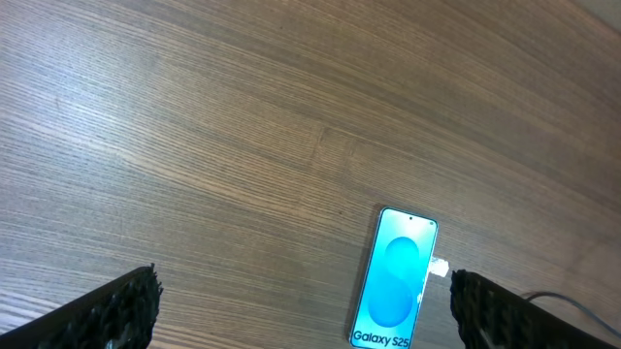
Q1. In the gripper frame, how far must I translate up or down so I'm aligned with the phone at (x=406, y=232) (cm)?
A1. down 12.7 centimeters

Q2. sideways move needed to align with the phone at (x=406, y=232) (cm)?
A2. right 10.0 centimeters

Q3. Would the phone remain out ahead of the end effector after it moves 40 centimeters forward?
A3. no

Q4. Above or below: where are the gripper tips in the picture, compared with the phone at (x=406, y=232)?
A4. below

